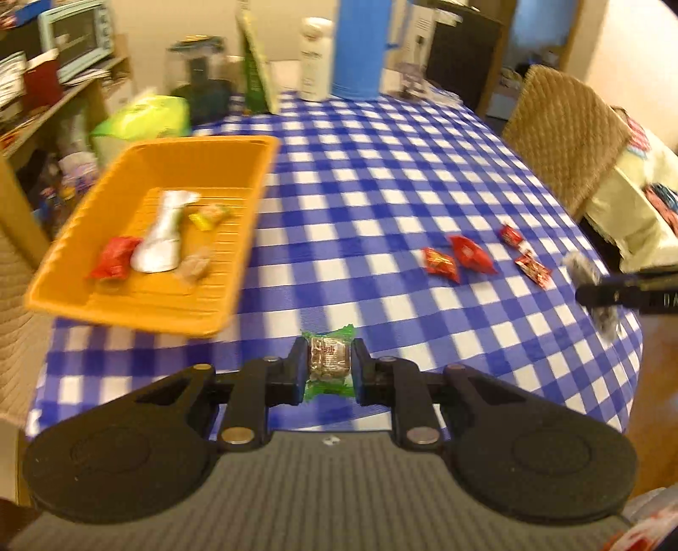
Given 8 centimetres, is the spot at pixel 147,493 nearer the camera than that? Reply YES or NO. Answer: YES.
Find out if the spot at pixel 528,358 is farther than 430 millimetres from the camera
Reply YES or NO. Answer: NO.
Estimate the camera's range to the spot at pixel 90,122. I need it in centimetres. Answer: 85.0 centimetres.
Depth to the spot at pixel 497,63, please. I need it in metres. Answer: 2.098 metres.
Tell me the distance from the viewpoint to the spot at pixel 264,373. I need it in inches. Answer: 3.5 inches.
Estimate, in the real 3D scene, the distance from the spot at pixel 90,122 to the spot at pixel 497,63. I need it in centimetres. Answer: 299.4 centimetres.
